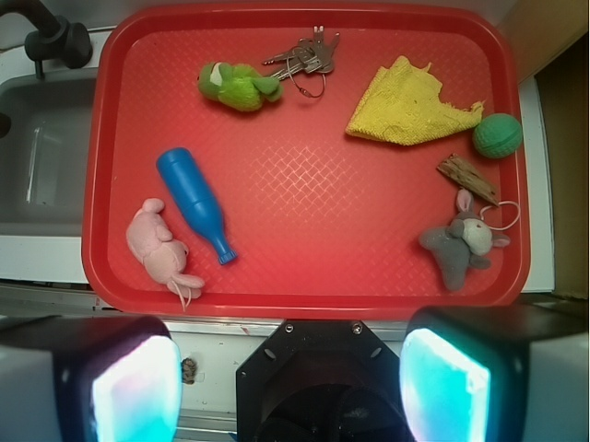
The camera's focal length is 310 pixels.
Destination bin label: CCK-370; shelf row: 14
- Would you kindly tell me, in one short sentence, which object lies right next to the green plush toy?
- A bunch of keys lies right next to the green plush toy.
- What's the straight distance from the silver keys located at x=310, y=57 over to the blue plastic bottle located at x=194, y=203?
- ~185 millimeters
- For this image, determine the depth of the silver keys located at x=310, y=57.
- ~298 millimeters
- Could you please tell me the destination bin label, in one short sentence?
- The destination bin label is CCK-370.
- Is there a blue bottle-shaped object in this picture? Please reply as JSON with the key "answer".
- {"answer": "yes"}
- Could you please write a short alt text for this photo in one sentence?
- A red tray beside a sink holds soft toys and assorted small items, seen from above.
- What depth does the camera see the blue plastic bottle located at x=194, y=203 at?
- ~266 millimeters
- Quick check: how far is the brownish wood-like scrap located at x=467, y=177 from the crumpled yellow cloth located at x=407, y=107?
- ~86 millimeters
